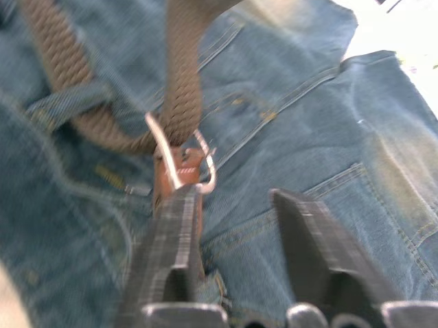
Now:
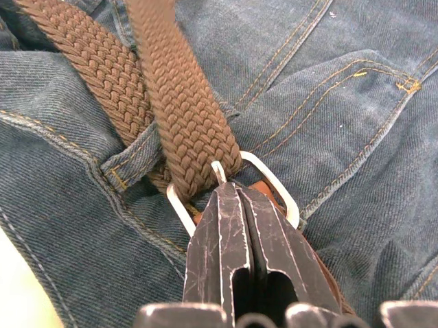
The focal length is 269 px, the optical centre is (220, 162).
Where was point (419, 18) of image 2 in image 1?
[289, 65]
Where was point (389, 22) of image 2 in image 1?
[269, 63]
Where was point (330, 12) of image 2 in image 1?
[230, 46]
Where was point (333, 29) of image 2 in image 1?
[230, 60]
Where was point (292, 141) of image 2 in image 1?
hidden
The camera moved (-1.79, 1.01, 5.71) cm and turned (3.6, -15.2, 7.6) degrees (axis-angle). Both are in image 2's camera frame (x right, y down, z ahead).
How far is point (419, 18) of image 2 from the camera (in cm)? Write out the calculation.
Same point in image 1: (289, 65)
Lens distortion: small
With the camera's turn undone = (289, 65) rotated by (-3.6, 15.2, -7.6) degrees = (356, 61)
Shift in x = 356 - 419 = -63 px
Pixels from centre = 356 - 220 = 136 px
Depth = (focal length · move right - pixels from centre · move ahead) / shift = (269 · (-1.79) - 136 · 5.71) / (-63) = (-481.51 - 776.56) / (-63) = -1258.07 / (-63) = 20.0 cm
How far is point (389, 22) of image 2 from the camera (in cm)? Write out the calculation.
Same point in image 1: (269, 63)
Lens distortion: small
With the camera's turn undone = (269, 63) rotated by (-3.6, 15.2, -7.6) degrees = (332, 64)
Shift in x = 332 - 389 = -57 px
Pixels from centre = 332 - 220 = 112 px
Depth = (focal length · move right - pixels from centre · move ahead) / shift = (269 · (-1.79) - 112 · 5.71) / (-57) = (-481.51 - 639.52) / (-57) = -1121.03 / (-57) = 19.7 cm
